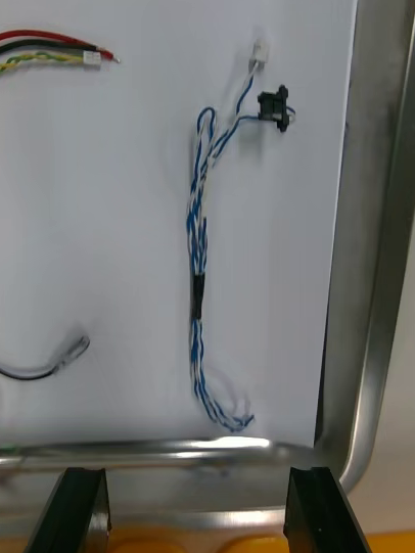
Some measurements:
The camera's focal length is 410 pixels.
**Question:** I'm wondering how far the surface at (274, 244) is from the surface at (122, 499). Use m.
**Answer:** about 0.13 metres

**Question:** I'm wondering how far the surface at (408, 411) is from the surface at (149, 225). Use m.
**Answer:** about 0.16 metres

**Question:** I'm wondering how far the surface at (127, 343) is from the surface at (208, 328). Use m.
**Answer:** about 0.04 metres

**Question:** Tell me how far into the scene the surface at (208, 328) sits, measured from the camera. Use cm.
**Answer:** about 18 centimetres

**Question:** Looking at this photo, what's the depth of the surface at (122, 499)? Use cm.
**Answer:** about 18 centimetres

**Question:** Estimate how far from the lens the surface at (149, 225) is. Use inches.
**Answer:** about 6 inches

